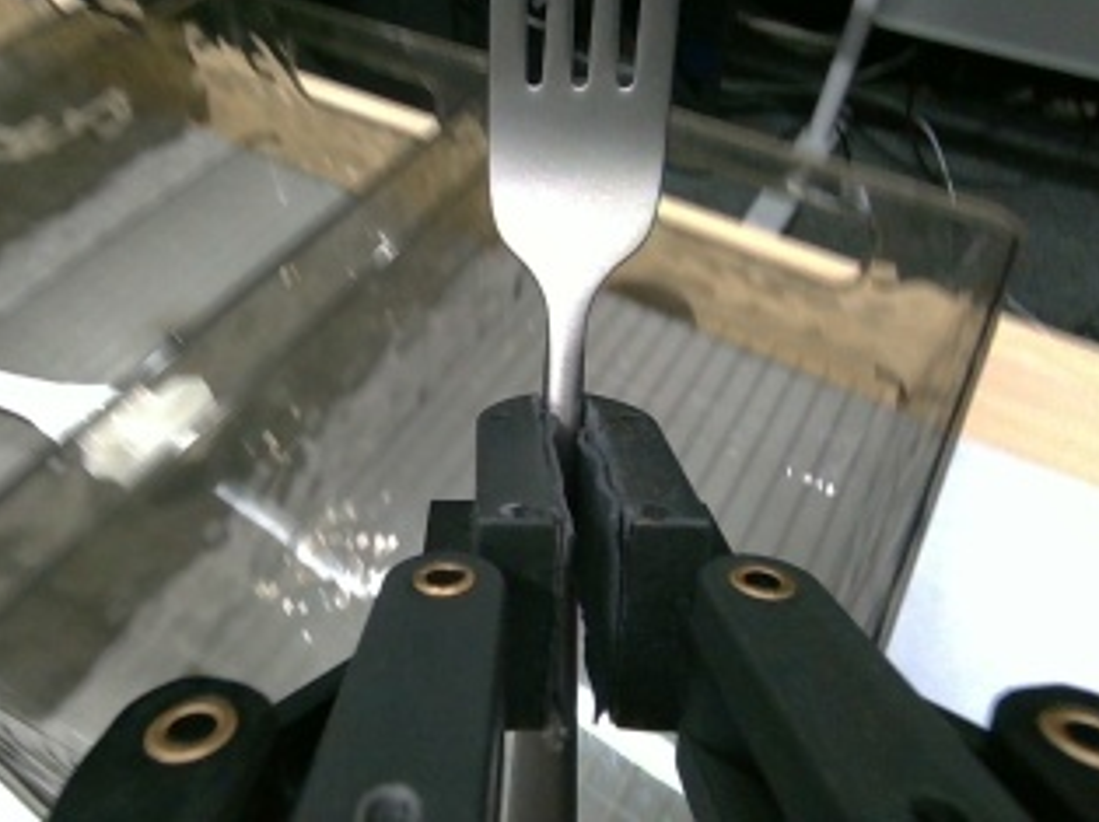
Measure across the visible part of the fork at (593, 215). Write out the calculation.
Actual span: about 1.8 cm
Edge pixels: (495, 215), (652, 215)
Apparent span = 652 - 495 = 157 px
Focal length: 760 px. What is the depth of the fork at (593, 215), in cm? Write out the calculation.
Distance = focal length * actual span / apparent span = 760 * 1.8 / 157 = 8.7 cm
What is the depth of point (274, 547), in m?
0.233
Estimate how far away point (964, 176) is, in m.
1.390
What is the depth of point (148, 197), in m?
0.352
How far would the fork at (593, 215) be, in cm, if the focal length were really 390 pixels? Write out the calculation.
Distance = focal length * actual span / apparent span = 390 * 1.8 / 157 = 4.5 cm
